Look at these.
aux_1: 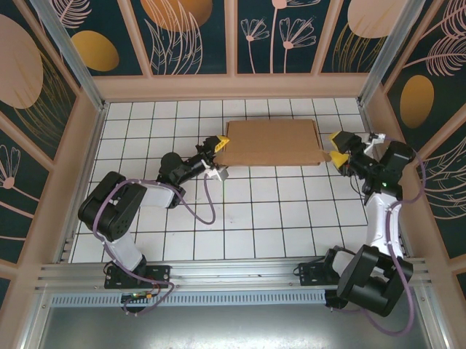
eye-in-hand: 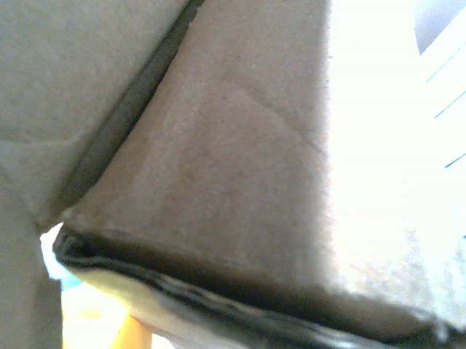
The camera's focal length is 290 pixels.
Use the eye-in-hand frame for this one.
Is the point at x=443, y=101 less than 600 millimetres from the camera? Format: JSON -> {"result": true}
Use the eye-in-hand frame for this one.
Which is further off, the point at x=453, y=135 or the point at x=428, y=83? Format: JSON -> {"result": "point at x=428, y=83"}
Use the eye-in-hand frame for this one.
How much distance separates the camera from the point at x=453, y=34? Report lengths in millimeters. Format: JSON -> {"result_mm": 452}
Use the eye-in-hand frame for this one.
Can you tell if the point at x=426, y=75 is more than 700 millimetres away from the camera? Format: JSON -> {"result": false}
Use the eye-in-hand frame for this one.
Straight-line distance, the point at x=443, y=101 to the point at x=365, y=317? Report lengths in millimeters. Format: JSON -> {"result_mm": 431}
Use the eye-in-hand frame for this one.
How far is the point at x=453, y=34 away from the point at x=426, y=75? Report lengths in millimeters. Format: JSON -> {"result_mm": 67}
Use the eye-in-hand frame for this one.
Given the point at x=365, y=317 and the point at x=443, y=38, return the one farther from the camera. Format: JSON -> {"result": "point at x=443, y=38"}
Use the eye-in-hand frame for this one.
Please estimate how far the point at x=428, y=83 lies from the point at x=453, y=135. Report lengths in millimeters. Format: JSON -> {"result_mm": 153}
